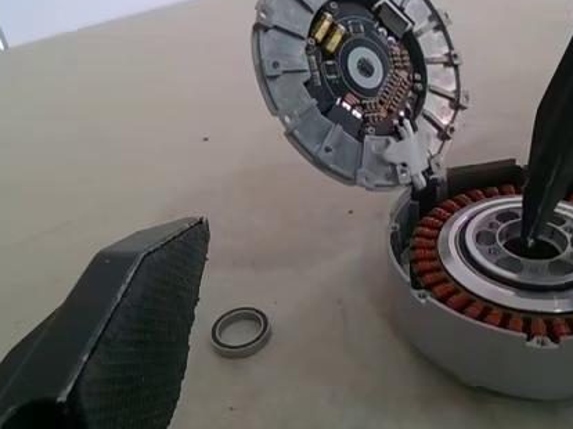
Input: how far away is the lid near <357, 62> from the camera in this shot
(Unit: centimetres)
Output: Roughly 17.1 cm.
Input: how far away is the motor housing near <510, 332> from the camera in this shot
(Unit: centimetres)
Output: Roughly 14.1 cm.
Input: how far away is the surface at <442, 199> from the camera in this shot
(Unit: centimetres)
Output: Roughly 19.6 cm.
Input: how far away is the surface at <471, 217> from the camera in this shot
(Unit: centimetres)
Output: Roughly 18.3 cm.
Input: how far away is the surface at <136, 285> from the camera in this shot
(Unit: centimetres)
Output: Roughly 7.3 cm.
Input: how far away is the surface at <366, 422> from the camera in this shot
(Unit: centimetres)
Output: Roughly 15.7 cm.
